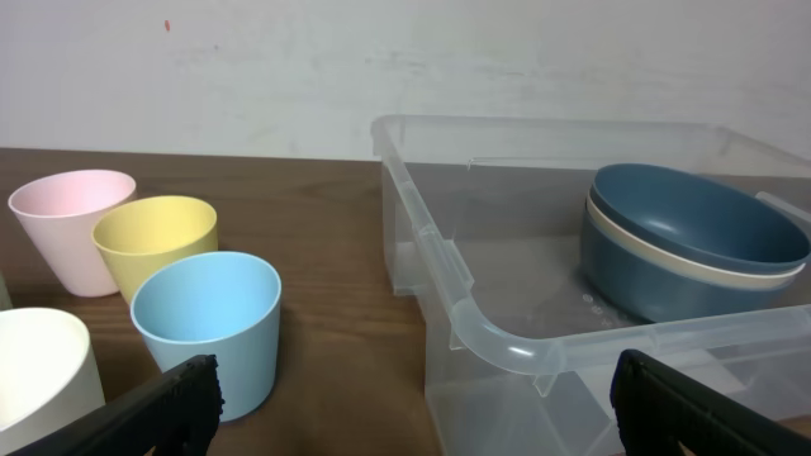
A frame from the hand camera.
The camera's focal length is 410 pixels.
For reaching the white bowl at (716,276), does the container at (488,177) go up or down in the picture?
down
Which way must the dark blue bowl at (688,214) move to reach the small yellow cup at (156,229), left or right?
left
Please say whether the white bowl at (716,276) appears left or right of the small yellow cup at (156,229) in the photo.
right
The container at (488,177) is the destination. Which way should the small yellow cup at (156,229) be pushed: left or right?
right
